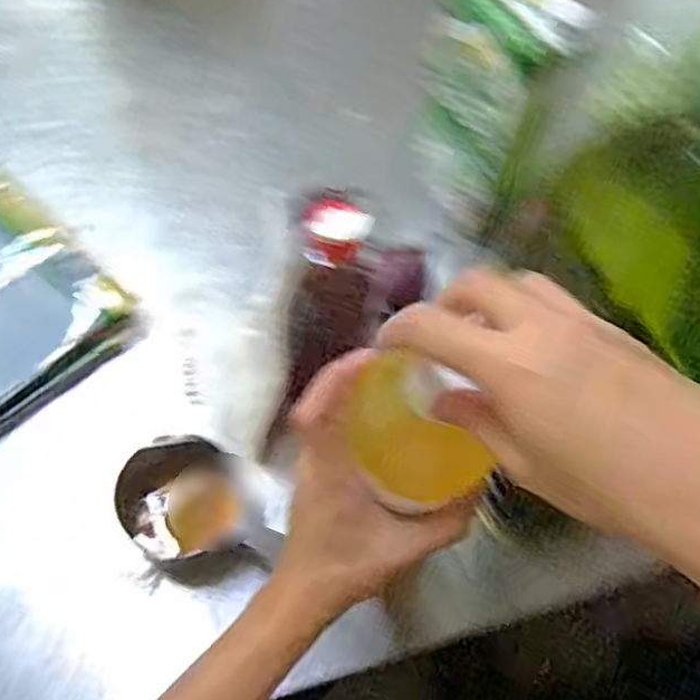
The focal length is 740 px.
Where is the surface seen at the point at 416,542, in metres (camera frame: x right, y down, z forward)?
(0.032, 0.089, 0.342)

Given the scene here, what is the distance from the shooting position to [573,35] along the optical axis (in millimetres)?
495

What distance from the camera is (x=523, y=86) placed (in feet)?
1.68

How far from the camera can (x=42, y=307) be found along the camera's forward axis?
56.4cm

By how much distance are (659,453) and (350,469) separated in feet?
0.55

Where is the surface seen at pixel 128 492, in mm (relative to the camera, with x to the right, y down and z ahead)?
(-141, 93, 484)

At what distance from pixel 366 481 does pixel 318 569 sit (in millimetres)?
49

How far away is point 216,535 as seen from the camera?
505 mm

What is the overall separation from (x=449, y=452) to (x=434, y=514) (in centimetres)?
3.0

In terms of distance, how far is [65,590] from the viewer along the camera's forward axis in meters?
0.48

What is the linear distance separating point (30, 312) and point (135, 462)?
161 mm

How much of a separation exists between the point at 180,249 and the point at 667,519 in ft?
1.73

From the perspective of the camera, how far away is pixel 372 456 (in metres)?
0.34

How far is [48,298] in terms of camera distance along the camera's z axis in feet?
1.86

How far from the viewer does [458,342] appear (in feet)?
0.77

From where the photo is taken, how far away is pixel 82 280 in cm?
58.0

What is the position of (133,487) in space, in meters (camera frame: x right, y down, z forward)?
(-0.139, 0.090, 0.488)
